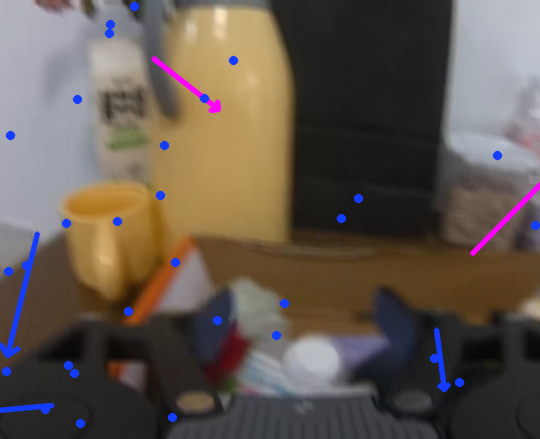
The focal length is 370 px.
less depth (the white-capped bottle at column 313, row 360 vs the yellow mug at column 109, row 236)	The white-capped bottle.
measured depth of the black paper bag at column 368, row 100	39.5 cm.
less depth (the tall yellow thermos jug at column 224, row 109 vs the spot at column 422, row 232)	The tall yellow thermos jug at column 224, row 109.
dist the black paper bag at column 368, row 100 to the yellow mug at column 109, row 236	30.5 cm.
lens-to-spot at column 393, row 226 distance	44.0 cm.
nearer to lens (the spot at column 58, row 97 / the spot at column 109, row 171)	The spot at column 109, row 171.
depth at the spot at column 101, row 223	29.6 cm.
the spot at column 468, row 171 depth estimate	37.9 cm.
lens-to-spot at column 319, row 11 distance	37.4 cm.
